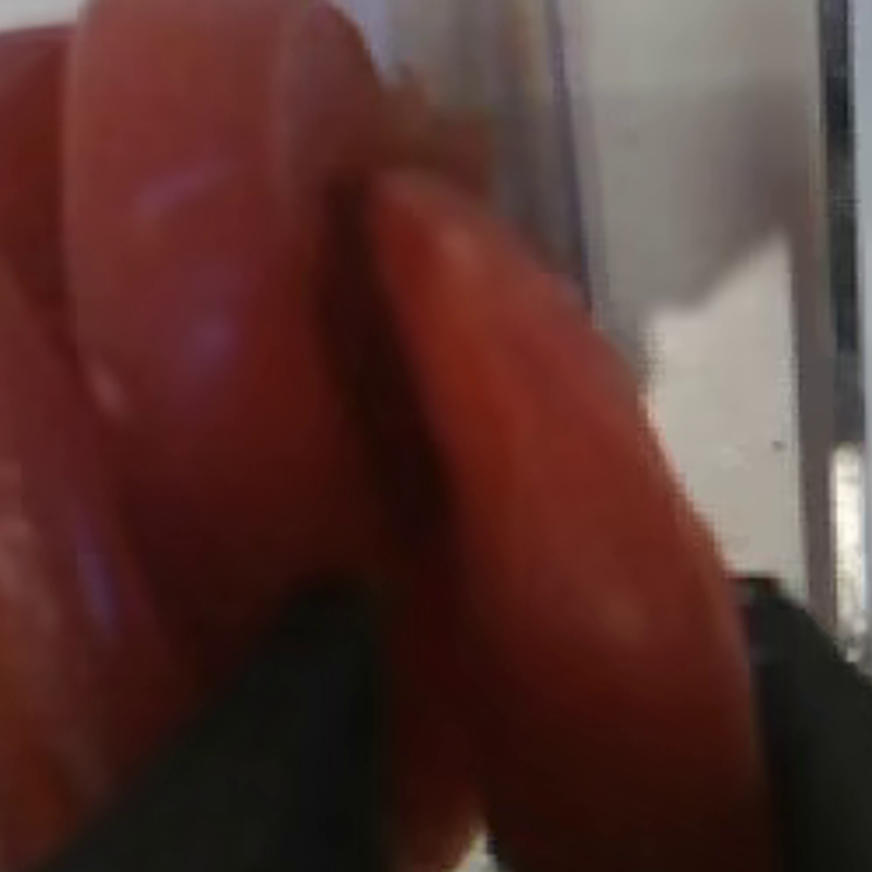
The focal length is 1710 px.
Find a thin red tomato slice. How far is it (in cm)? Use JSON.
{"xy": [607, 674], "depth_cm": 9.6}
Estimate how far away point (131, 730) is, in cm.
10.4
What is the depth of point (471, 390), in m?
0.103
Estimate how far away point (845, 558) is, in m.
0.175
